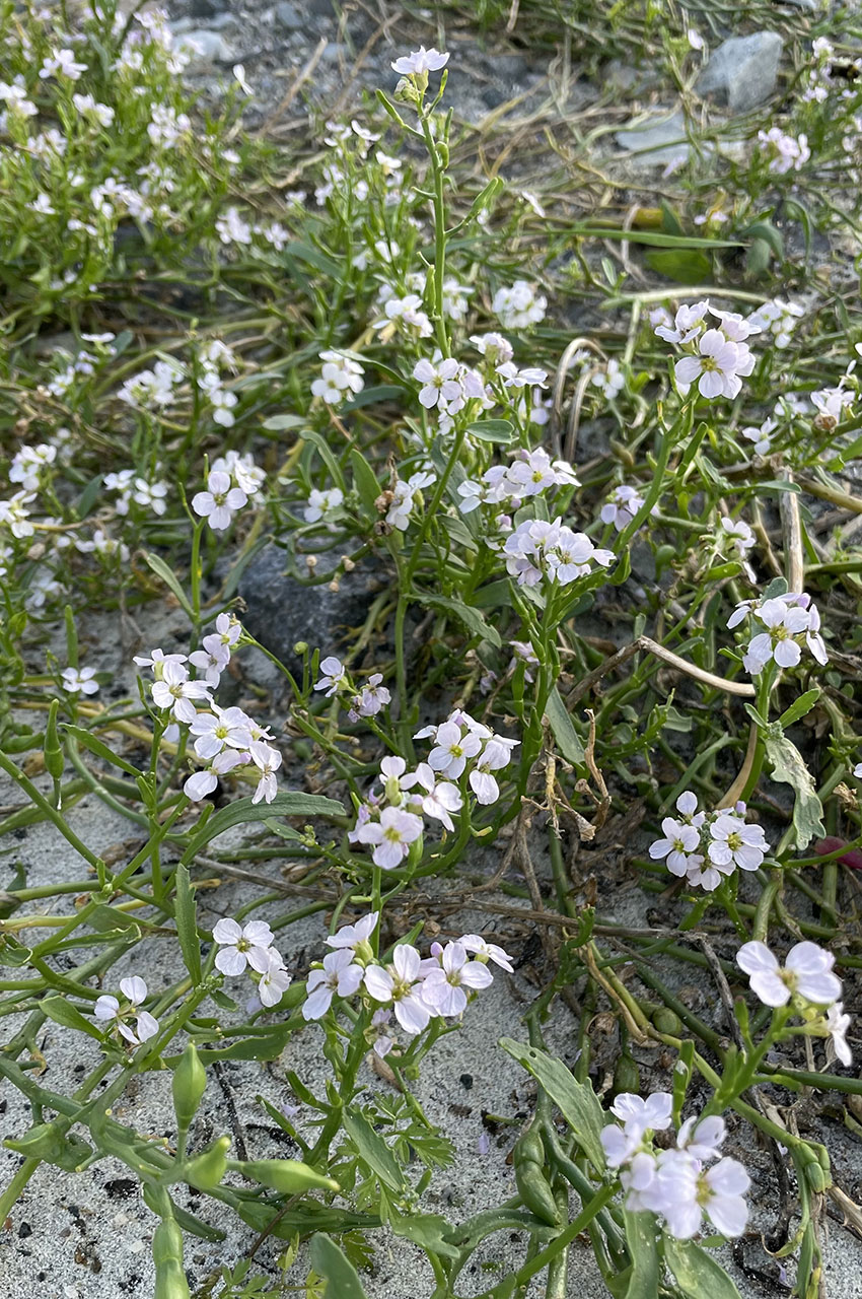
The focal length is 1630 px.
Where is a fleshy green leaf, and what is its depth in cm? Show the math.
Pixel: (261, 815)
Opposite edges: (193, 834), (334, 799)
Size in the image = √((334 - 193)² + (834 - 799)²) = 145 px
Physical size ≈ 3.4 cm
Distance = focal length · physical size / size in the image = 1630 · 3.4 / 145 = 38.2 cm
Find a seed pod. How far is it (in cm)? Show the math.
Pixel: (284, 1176)
Opposite edges: (231, 1164), (338, 1186)
Size in the image = √((338 - 231)² + (1186 - 1164)²) = 109 px
Physical size ≈ 2.1 cm
Distance = focal length · physical size / size in the image = 1630 · 2.1 / 109 = 31.4 cm
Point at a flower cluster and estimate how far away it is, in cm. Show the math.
Pixel: (402, 977)
Opposite edges: (308, 982), (510, 972)
Size in the image = √((510 - 308)² + (982 - 972)²) = 202 px
Physical size ≈ 4.1 cm
Distance = focal length · physical size / size in the image = 1630 · 4.1 / 202 = 33.1 cm
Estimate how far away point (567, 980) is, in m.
0.408
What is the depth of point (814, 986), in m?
0.288
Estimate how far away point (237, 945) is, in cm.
36.4
